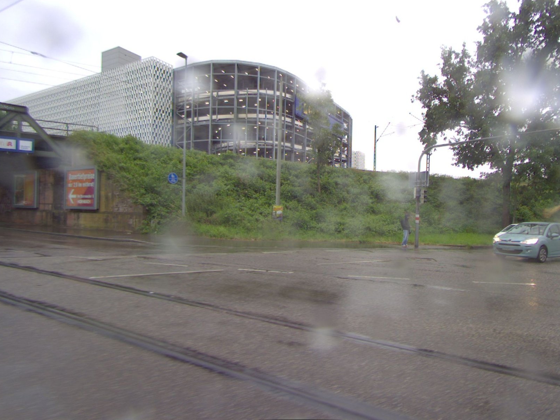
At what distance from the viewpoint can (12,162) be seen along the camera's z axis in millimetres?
33322

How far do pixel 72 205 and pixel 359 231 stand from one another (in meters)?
19.7

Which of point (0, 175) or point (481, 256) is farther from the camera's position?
point (0, 175)

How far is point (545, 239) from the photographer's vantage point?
1248 cm

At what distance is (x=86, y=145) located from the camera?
25.1 meters

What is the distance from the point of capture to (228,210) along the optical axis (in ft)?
68.8

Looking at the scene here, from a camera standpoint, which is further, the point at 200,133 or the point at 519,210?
the point at 200,133

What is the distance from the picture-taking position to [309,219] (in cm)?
2219

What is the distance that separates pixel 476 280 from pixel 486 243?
14415mm

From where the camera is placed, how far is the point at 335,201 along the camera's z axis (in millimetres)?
28040

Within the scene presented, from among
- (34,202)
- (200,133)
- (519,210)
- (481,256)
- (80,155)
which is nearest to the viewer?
(481,256)

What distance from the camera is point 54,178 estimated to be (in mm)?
27105

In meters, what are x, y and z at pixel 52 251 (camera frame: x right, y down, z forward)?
(-7.40, 1.31, 11.75)

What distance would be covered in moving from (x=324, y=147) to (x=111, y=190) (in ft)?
52.9

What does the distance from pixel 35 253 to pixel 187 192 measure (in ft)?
40.0

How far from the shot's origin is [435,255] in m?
12.9

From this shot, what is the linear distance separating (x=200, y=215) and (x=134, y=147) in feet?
29.9

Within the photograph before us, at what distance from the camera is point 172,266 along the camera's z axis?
9.46m

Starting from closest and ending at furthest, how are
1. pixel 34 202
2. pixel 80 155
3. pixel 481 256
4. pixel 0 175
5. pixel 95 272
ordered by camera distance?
1. pixel 95 272
2. pixel 481 256
3. pixel 80 155
4. pixel 34 202
5. pixel 0 175

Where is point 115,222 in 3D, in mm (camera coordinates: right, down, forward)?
(-10487, 797, 22792)

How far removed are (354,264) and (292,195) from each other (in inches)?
707

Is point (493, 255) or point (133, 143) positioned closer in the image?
point (493, 255)

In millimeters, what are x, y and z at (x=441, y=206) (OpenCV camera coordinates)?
(15728, -292, 32703)
